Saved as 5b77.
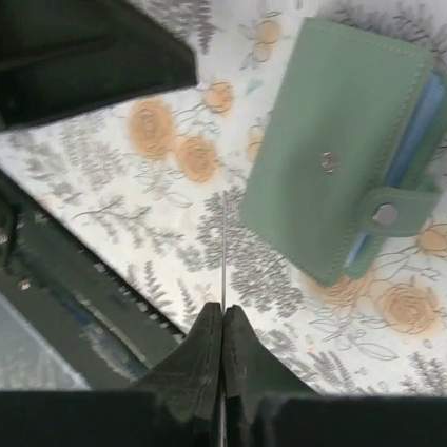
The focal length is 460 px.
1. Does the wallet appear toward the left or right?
Right
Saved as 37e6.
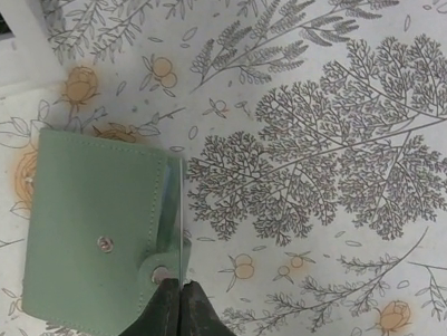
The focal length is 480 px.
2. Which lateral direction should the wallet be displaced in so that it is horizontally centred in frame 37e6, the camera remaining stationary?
Right
